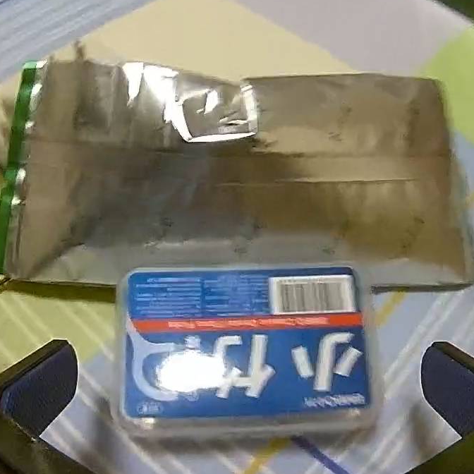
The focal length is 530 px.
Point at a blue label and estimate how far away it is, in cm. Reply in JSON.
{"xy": [217, 343], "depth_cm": 15.5}
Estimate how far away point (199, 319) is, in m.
0.16
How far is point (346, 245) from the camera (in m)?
0.18
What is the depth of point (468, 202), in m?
0.23
